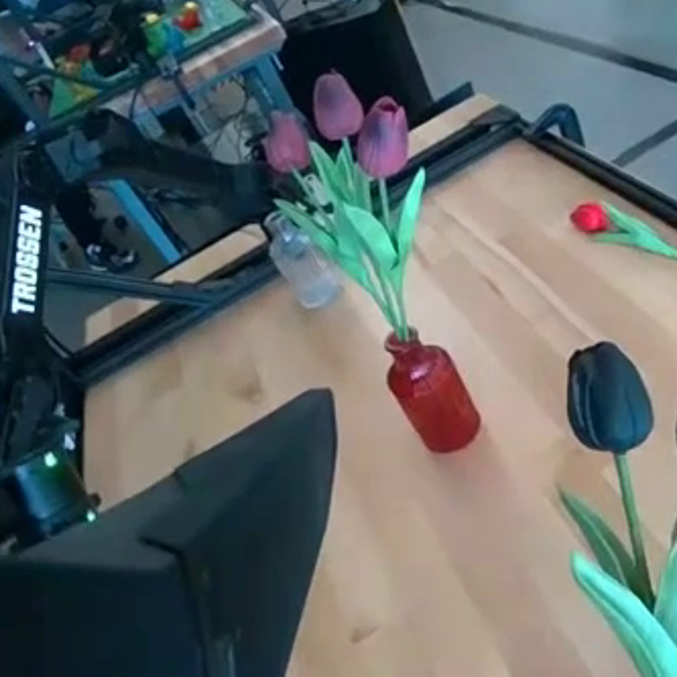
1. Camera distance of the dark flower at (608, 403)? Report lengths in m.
0.260 m.
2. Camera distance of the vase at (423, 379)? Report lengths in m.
0.547 m.
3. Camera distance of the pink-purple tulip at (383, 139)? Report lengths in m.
0.383 m.
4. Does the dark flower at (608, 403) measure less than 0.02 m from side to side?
Nope.
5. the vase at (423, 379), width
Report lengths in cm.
5.6 cm.
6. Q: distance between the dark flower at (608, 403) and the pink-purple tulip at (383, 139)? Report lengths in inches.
8.2 in.
